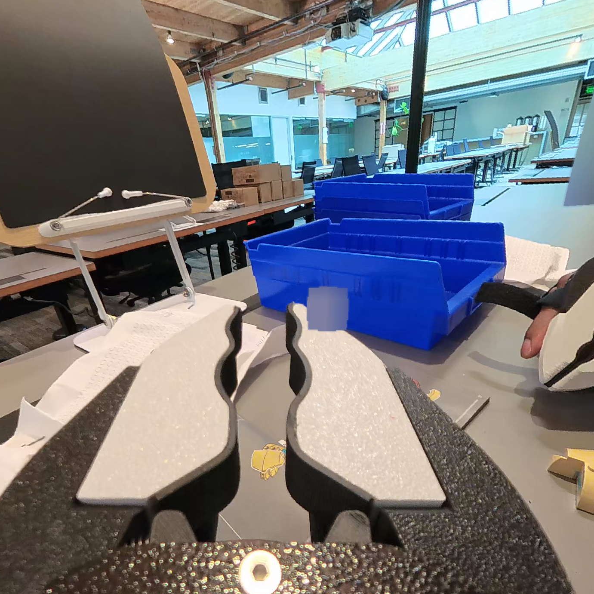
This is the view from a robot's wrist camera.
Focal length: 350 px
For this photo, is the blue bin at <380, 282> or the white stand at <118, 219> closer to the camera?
the blue bin
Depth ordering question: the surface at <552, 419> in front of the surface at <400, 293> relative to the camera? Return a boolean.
true
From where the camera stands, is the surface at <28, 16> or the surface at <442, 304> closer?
the surface at <442, 304>
